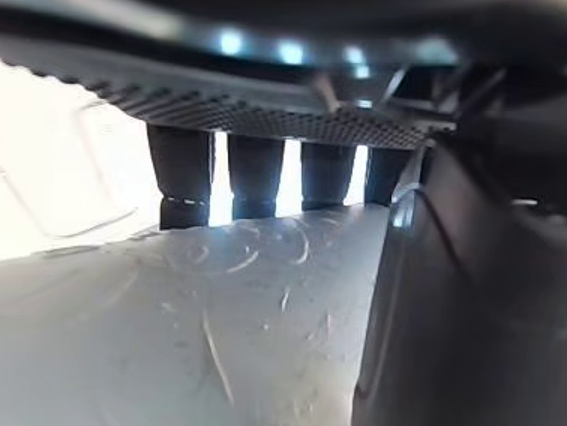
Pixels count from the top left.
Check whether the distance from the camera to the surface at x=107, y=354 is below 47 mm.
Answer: no
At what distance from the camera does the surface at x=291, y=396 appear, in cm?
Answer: 9.5
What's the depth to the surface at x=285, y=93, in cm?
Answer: 6.2
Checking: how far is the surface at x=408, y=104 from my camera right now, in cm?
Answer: 6.1
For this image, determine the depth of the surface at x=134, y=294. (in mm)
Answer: 98
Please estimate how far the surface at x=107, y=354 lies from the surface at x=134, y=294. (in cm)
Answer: 1.3
